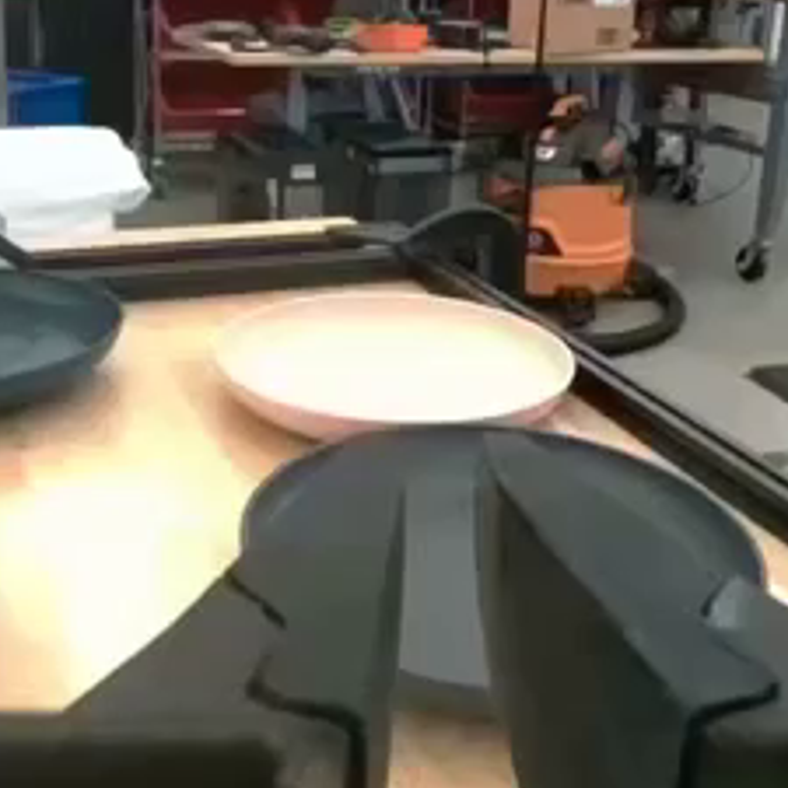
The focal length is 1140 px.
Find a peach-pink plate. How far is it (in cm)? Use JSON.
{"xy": [341, 362], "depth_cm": 65.4}
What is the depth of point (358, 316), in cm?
72.1
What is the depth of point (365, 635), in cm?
6.7
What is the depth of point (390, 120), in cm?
336.5
